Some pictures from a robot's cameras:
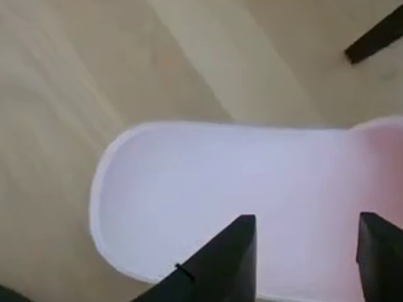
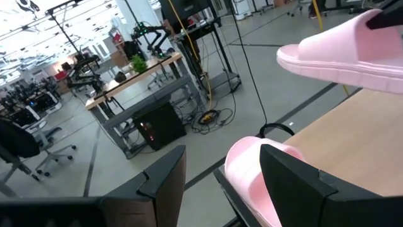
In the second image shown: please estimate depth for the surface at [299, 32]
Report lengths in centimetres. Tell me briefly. About 357.4cm.
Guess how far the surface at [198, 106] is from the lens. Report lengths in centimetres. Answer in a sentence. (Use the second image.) The depth is 283.9cm.
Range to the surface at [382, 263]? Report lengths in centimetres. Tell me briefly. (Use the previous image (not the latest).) About 8.0cm from the camera.
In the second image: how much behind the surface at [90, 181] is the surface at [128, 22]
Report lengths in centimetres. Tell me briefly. 39.9cm behind.
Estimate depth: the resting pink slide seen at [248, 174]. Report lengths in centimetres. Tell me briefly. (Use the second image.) 26.3cm, roughly.
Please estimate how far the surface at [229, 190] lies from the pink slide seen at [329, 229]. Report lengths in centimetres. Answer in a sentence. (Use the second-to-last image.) The distance is about 5.9cm.
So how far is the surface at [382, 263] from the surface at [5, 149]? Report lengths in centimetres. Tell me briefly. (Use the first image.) About 20.2cm, straight-line.
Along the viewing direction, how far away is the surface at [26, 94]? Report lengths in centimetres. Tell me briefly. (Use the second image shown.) Maybe 471.3cm.
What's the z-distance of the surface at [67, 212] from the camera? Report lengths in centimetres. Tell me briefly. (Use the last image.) 3.5cm or so.
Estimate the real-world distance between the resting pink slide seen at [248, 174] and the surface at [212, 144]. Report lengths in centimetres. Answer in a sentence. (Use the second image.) I'd say 189.3cm.
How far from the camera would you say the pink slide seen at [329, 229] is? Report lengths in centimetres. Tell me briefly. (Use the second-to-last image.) 22.5cm or so.
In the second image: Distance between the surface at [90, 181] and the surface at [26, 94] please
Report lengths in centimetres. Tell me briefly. Approximately 368.5cm.
